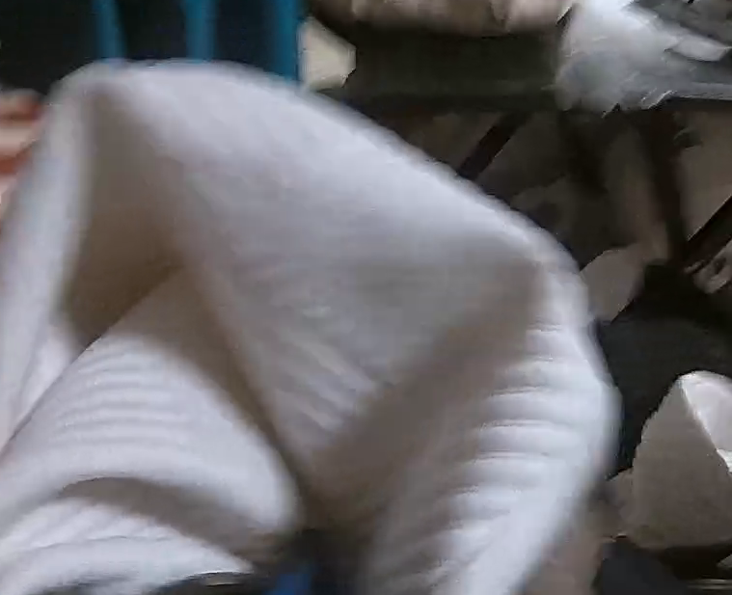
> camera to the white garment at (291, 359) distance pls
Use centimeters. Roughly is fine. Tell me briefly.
The white garment at (291, 359) lies at roughly 13 centimeters from the camera.
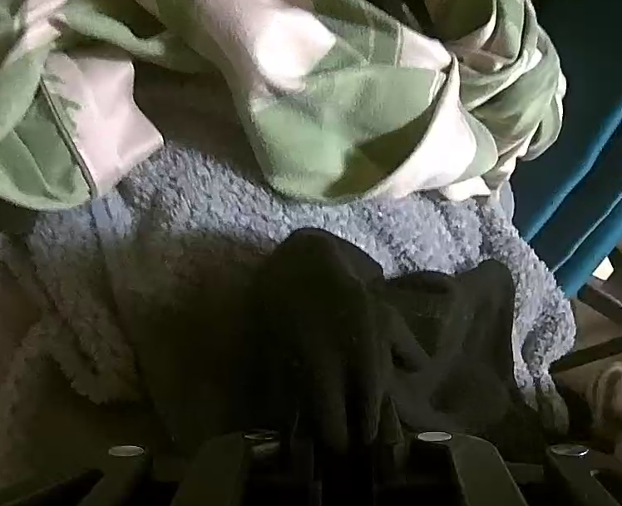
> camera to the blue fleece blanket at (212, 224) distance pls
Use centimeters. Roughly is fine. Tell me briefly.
The blue fleece blanket at (212, 224) lies at roughly 23 centimeters from the camera.
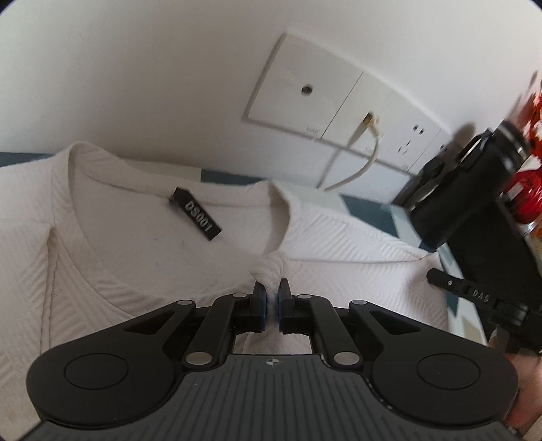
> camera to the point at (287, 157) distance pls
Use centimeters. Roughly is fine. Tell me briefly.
The point at (287, 157) lies at roughly 26 centimeters from the camera.
